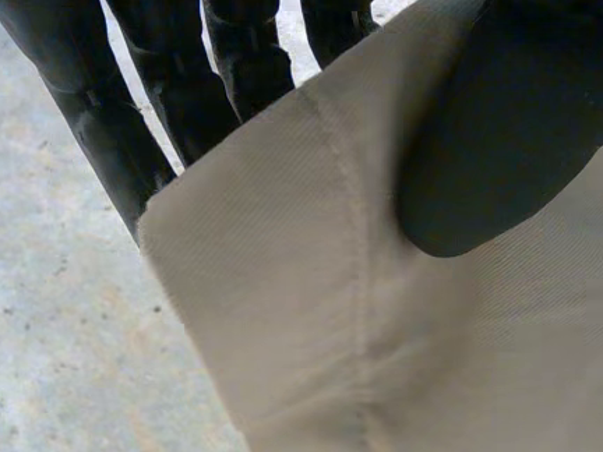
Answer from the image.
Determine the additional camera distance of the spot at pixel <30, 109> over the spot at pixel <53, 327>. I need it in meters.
~0.158 m

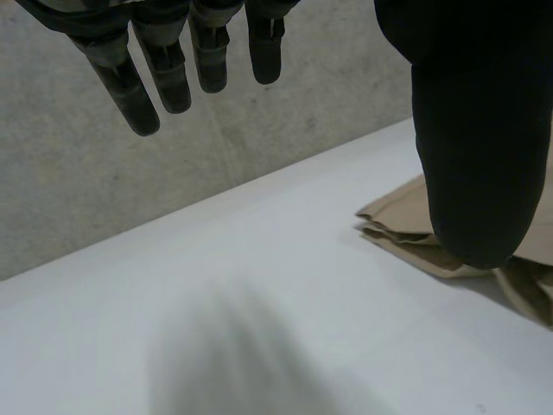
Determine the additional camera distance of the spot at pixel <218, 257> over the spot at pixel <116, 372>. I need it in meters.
~0.136 m

